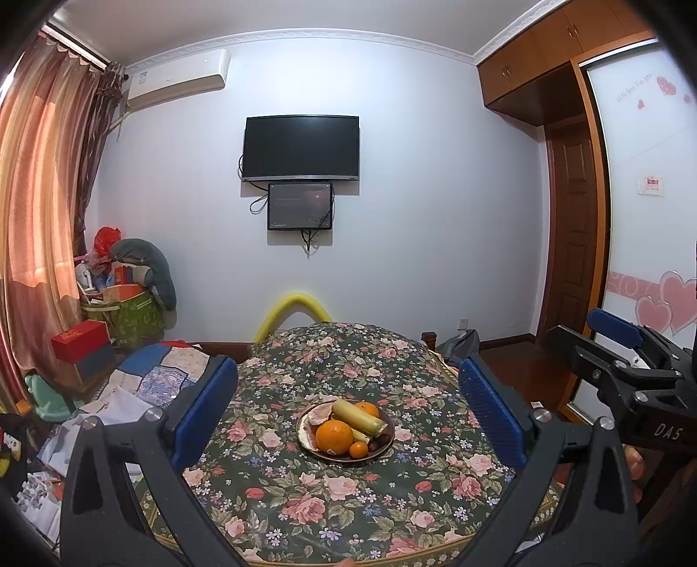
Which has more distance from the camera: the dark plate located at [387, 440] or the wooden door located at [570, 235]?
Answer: The wooden door.
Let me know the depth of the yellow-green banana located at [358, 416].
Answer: 0.45 metres.
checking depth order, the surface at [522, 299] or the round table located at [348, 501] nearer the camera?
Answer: The round table located at [348, 501].
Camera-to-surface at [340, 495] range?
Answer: 0.32 metres.
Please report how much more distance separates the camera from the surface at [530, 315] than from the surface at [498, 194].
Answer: 0.29 metres.
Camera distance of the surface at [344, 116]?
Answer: 1.49 metres.
